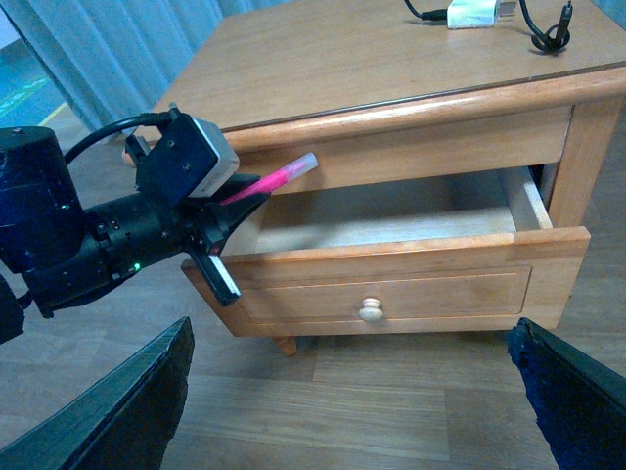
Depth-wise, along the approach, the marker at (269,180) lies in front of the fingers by 236 millimeters.
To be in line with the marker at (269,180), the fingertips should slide 46 millimeters left.
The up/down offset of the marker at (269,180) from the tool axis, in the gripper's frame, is 53 millimeters down.
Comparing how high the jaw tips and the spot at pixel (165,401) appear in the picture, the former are higher.
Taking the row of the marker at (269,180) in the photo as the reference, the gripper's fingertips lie below it.
